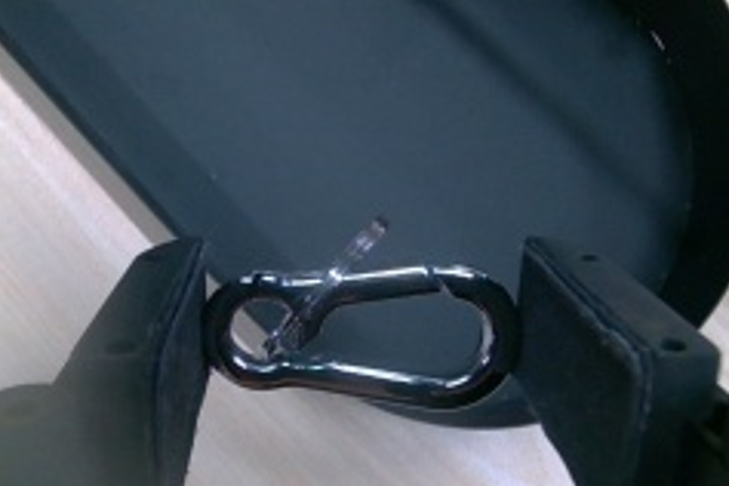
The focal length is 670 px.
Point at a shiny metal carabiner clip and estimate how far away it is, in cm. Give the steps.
Pixel: (275, 370)
Edges: (361, 275), (361, 395)
Span in the image = 395 - 275 = 120 px
Actual span: about 1.6 cm
Distance = focal length * actual span / span in the image = 670 * 1.6 / 120 = 8.9 cm
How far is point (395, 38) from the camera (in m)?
0.205
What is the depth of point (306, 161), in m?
0.201
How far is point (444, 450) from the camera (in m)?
0.194
